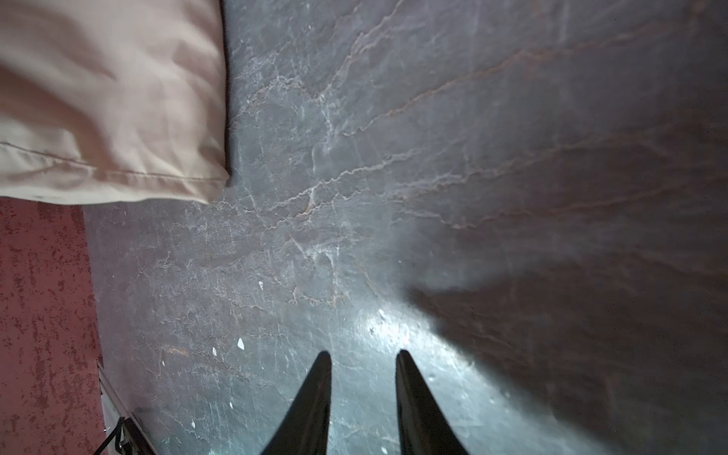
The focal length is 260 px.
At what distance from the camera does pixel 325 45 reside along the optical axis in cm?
12.2

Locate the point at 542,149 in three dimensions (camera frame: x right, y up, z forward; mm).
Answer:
(57, 21, 80)

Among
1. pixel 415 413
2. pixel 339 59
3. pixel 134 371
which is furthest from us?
pixel 134 371

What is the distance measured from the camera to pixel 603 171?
7.3 cm

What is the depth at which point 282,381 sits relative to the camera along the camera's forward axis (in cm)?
17.1

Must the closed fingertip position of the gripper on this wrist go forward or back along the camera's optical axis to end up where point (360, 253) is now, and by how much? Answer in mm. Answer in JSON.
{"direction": "forward", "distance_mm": 30}

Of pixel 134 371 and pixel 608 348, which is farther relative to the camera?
pixel 134 371

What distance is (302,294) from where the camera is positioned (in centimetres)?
15.1

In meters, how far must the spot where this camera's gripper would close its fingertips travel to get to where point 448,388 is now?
0.04

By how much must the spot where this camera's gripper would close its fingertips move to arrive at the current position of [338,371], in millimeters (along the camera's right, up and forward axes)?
(-11, -27, 46)

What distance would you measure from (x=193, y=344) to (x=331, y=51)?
0.891 ft

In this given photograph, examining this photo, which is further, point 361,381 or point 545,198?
point 361,381

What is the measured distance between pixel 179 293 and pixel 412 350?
24.8 cm

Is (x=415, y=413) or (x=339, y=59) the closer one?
(x=415, y=413)

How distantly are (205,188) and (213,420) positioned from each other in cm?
21.1

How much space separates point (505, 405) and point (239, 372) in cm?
19.0

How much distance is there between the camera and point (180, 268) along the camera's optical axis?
0.25m

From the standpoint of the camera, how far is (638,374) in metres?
0.07

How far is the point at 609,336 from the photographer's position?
0.07 meters

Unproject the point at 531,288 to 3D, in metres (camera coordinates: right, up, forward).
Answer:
(0.057, -0.021, 0.085)

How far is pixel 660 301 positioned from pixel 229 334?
0.24 m

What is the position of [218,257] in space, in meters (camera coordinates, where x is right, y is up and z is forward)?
(-0.111, -0.027, 0.202)

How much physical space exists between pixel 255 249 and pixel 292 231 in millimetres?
40

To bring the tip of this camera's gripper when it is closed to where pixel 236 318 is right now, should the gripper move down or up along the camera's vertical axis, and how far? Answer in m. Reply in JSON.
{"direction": "down", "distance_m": 0.020}

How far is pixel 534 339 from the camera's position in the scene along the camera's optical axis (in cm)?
8.6

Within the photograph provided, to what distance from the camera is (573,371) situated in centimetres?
8.1

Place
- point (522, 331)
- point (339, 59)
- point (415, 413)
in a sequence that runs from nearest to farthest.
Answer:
1. point (415, 413)
2. point (522, 331)
3. point (339, 59)
